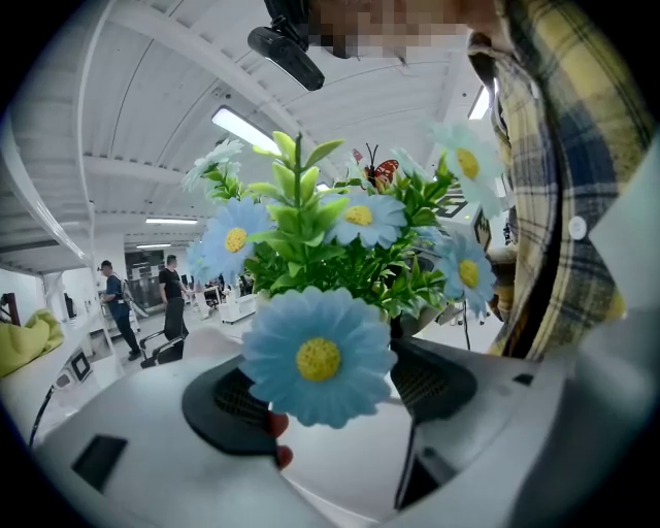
### How far back from the lens is point (317, 128)?
A) 387cm B) 190cm C) 1609cm D) 789cm
B

### how far away is point (353, 136) from the camera in this shot
A) 215cm B) 77cm C) 128cm D) 46cm
A

### How far does the camera sit from point (387, 136)?
A) 111cm B) 417cm C) 215cm D) 57cm
C

### I'd like to know which is nearer the camera: point (253, 178) or point (360, 120).
A) point (360, 120) B) point (253, 178)
A

### Is point (339, 129) or point (266, 144) the nearer one?
A) point (266, 144) B) point (339, 129)
A

